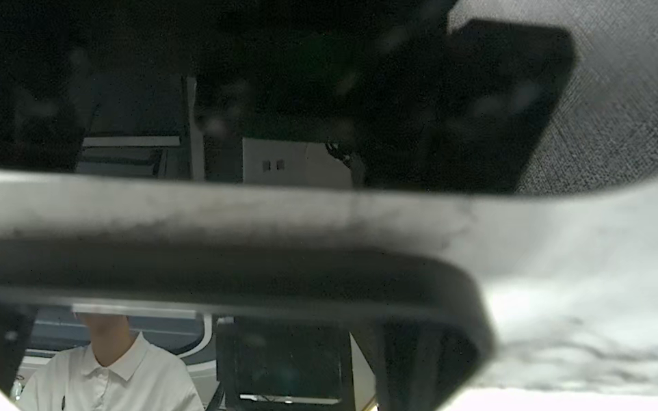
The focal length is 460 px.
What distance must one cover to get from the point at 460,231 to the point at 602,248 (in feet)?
0.06

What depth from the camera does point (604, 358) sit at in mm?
97

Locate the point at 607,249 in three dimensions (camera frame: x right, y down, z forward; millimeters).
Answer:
(32, 4, 70)

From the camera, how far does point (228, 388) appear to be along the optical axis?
3.31 inches

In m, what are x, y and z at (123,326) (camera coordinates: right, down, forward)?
(-0.031, 0.017, 0.065)

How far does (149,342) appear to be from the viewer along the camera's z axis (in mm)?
70

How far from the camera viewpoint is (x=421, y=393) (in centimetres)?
7.6

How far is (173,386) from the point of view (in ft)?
0.27

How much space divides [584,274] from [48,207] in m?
0.07

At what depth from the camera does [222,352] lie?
0.240ft

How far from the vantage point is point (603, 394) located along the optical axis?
0.11 meters

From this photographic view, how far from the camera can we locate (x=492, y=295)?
77 millimetres

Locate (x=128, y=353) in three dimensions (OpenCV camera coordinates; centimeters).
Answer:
(-3.3, 2.3, 7.2)

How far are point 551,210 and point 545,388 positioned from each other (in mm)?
56

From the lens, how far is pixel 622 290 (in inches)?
3.10
